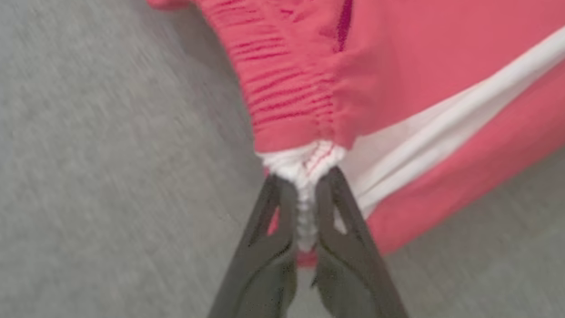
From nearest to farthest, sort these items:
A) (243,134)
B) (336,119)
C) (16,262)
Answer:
1. (336,119)
2. (16,262)
3. (243,134)

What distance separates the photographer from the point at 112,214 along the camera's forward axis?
5.23 inches

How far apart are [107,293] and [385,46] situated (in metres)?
0.11

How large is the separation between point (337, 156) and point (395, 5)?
77mm

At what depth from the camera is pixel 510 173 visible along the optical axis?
135mm

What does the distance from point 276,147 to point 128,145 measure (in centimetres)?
6.2

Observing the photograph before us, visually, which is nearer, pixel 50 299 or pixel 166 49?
pixel 50 299

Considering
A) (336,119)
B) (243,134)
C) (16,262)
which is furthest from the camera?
(243,134)

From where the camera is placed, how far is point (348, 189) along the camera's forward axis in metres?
0.09

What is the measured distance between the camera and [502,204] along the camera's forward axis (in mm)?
160

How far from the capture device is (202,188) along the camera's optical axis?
0.14 metres

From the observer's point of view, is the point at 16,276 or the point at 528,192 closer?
the point at 16,276

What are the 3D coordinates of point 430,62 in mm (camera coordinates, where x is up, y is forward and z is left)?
(31, 140, -48)

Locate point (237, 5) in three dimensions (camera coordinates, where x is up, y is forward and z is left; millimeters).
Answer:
(44, 125, 13)

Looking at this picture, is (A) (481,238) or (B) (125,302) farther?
(A) (481,238)

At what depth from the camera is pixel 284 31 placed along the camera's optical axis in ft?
0.39

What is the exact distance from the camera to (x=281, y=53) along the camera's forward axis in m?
0.11

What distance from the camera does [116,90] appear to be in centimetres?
14.7

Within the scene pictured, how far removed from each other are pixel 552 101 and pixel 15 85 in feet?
0.56

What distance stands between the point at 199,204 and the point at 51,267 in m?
0.04

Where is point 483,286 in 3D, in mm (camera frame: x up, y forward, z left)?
(-43, 148, -68)

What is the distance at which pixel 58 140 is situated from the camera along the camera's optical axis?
13.8 centimetres

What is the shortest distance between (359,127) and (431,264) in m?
0.06
